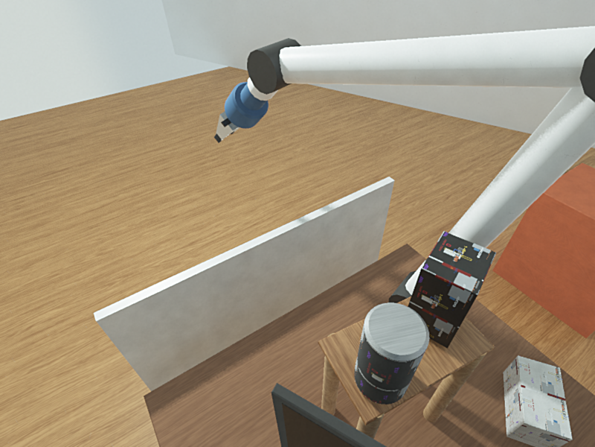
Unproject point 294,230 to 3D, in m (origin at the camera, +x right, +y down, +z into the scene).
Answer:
(-0.006, 0.016, 0.812)

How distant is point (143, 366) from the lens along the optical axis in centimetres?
78.8

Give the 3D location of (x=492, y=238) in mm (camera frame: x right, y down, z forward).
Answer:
(279, 22, 496)

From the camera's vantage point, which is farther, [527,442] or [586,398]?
[586,398]

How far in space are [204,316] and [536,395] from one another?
0.67 meters

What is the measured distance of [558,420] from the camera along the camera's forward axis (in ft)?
1.88

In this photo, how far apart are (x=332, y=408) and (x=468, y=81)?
557 mm

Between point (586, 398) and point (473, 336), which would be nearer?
point (473, 336)

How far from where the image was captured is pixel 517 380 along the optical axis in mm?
632

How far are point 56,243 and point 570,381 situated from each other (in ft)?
8.68

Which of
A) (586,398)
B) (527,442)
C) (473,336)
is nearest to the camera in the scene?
(473,336)

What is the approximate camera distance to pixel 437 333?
462mm

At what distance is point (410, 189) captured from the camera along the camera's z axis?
8.525 feet

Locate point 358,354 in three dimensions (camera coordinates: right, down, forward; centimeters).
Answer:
(7.1, 15.1, 40.1)

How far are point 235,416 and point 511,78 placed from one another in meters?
0.68

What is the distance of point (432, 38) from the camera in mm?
417

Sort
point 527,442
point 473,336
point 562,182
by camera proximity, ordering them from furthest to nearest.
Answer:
point 562,182 > point 527,442 > point 473,336

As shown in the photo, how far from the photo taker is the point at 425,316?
0.46 metres

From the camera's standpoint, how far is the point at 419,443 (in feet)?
2.02

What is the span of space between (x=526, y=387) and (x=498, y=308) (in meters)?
1.41

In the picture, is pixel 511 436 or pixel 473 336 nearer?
pixel 473 336

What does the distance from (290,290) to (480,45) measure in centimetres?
72.2

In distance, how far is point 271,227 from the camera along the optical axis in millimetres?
2334
